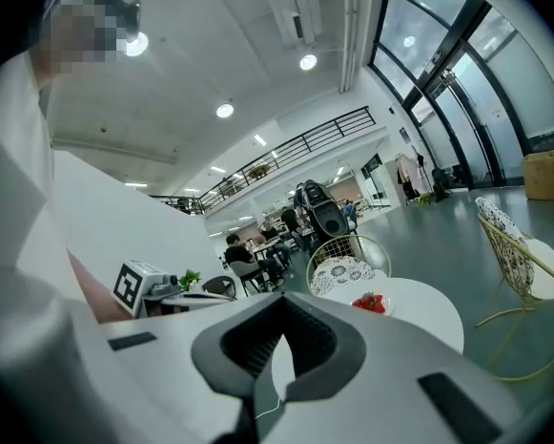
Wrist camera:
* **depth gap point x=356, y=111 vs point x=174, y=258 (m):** 1.4
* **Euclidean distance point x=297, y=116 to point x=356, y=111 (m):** 2.1
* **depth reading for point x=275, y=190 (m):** 5.2
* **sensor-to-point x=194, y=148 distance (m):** 5.1
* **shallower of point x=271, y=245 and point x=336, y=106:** point x=271, y=245
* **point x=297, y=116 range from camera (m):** 4.6
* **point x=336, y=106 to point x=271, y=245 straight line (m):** 5.3
